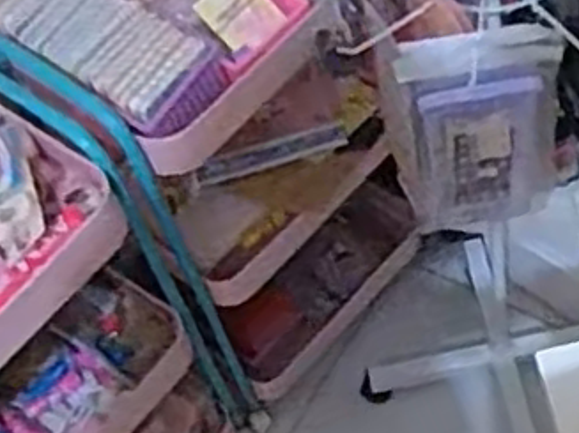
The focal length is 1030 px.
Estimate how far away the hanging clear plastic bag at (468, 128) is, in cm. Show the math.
Endpoints: (472, 31), (471, 231)
Actual size: about 19.4 cm
Size in pixels = sqrt((472 - 471)^2 + (231 - 31)^2) = 200 px
Distance = focal length * actual size / size in pixels = 1030 * 19.4 / 200 = 99.9 cm
